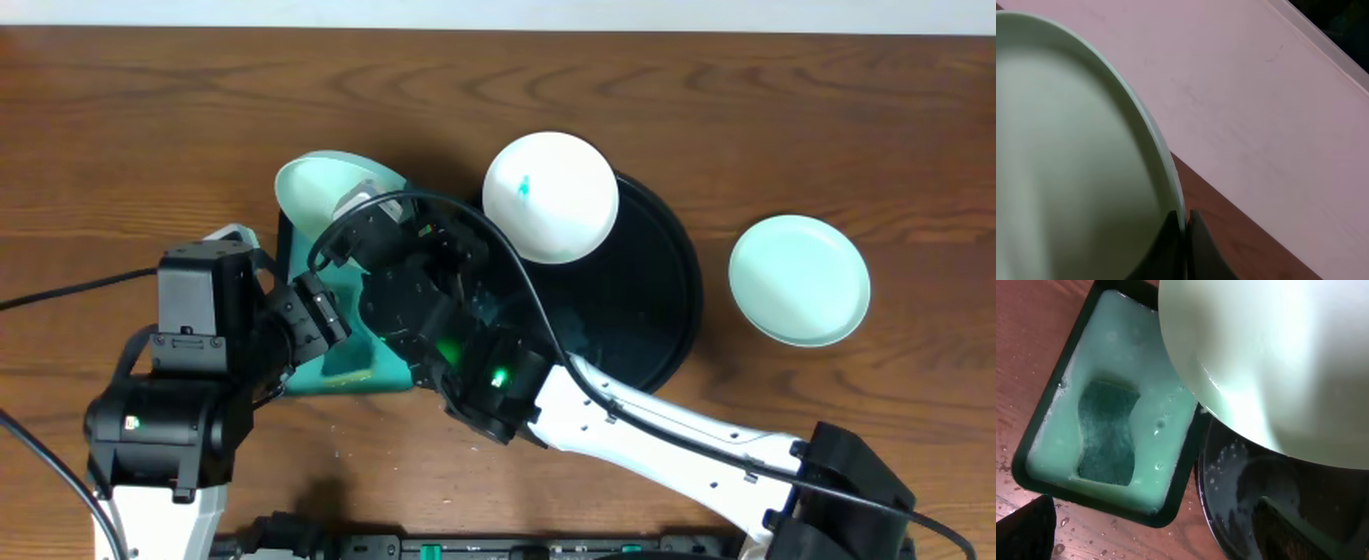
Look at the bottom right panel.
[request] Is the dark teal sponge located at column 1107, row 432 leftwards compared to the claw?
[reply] Yes.
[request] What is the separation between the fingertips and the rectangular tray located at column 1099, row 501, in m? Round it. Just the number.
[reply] 0.22
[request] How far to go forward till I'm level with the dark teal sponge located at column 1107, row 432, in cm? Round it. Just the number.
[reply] 20
